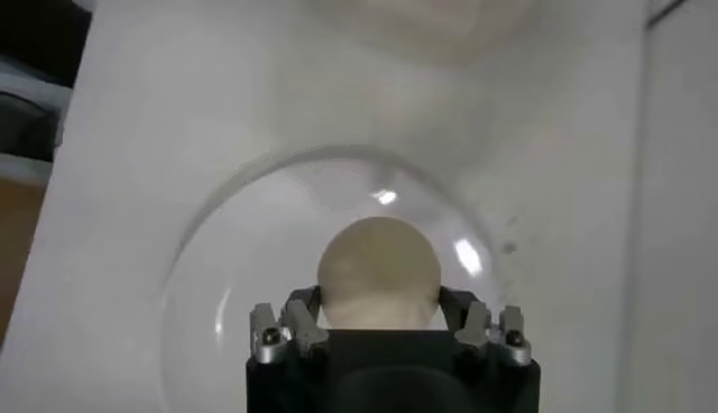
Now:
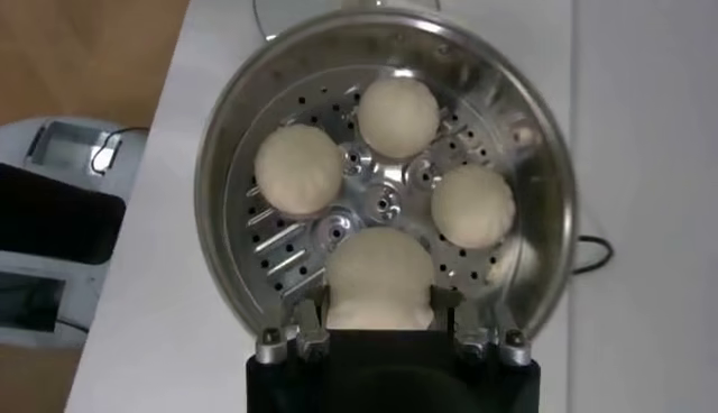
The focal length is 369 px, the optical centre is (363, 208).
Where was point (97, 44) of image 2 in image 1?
out of view
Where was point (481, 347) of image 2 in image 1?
on the gripper
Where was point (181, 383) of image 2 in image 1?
[204, 106]
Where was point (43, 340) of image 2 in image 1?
[42, 168]
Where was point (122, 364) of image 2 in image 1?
[140, 77]
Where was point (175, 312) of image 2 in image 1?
[200, 34]
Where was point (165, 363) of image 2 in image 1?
[187, 83]
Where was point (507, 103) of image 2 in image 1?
out of view
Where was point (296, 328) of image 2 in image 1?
on the gripper
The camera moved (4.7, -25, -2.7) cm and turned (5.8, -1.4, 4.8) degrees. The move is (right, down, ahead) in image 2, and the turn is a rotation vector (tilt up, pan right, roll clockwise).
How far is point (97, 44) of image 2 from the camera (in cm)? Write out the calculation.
Same point in image 1: out of view, so can't triangulate
Depth ~ 126.0 cm
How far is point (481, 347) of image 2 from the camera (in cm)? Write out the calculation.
Same point in image 1: it moves with the camera, so can't triangulate
Depth ~ 14.6 cm
